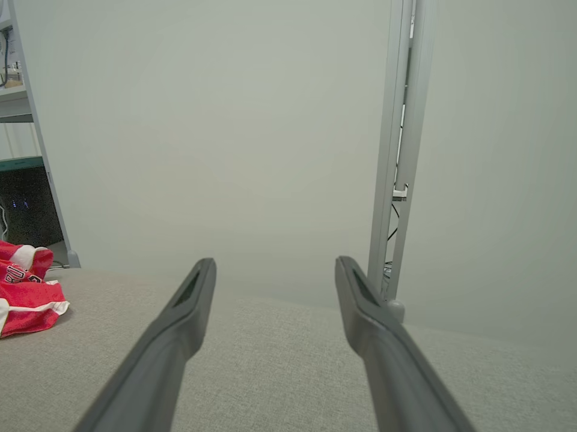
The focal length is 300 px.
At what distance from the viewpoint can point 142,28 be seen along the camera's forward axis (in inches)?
24.43

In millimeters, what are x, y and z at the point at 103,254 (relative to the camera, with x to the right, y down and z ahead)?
(-566, 117, 871)

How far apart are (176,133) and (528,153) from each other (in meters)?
0.675

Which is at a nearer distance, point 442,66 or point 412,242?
point 442,66

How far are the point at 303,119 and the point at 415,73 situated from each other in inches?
8.10

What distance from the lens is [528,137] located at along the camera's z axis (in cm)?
48.3

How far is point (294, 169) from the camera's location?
2.014 feet

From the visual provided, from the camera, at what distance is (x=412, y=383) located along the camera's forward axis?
0.209 ft

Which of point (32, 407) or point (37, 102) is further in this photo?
point (37, 102)

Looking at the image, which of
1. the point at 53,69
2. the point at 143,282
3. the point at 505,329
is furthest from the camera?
the point at 53,69

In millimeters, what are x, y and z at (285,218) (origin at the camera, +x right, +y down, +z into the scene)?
(-8, 6, 651)

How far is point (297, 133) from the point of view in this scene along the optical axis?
592 millimetres

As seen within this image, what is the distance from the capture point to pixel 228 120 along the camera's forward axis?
627 mm

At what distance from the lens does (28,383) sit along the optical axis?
258 mm

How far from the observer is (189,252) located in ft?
2.498

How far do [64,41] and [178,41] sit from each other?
34.5cm

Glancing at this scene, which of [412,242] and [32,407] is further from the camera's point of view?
[412,242]

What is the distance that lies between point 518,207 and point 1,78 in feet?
4.968

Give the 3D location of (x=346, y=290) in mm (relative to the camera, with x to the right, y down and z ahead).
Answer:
(18, 23, 94)

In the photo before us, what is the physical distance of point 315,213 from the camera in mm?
627

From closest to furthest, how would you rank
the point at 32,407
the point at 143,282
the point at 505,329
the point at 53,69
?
the point at 32,407
the point at 143,282
the point at 505,329
the point at 53,69

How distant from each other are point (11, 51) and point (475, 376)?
1464mm

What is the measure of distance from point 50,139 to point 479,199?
1072mm
